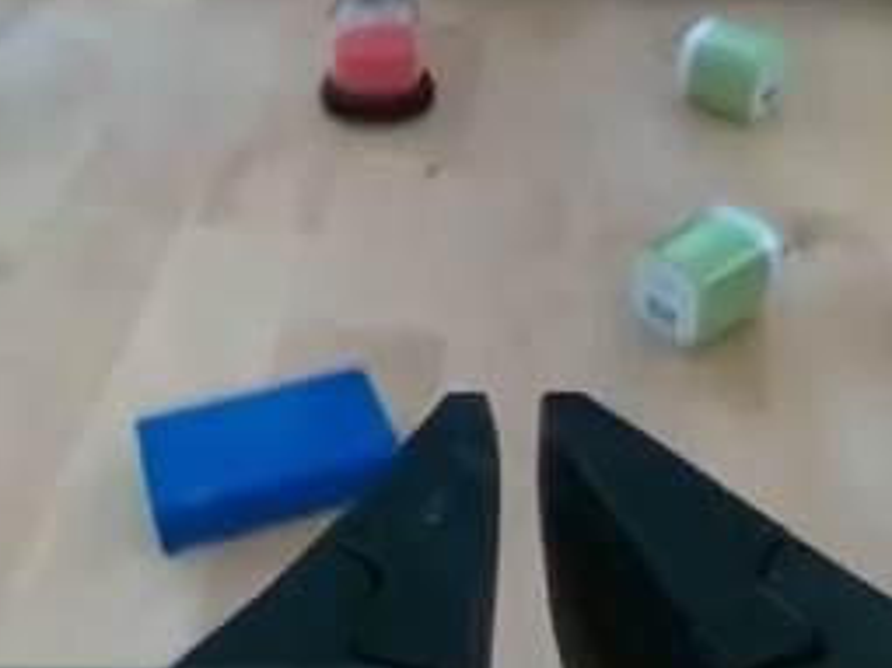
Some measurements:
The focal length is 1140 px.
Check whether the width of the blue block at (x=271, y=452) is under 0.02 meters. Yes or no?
no
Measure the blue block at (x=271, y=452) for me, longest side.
I'd guess 6.0 centimeters.
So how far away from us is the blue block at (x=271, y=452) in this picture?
Its depth is about 27.8 centimeters.
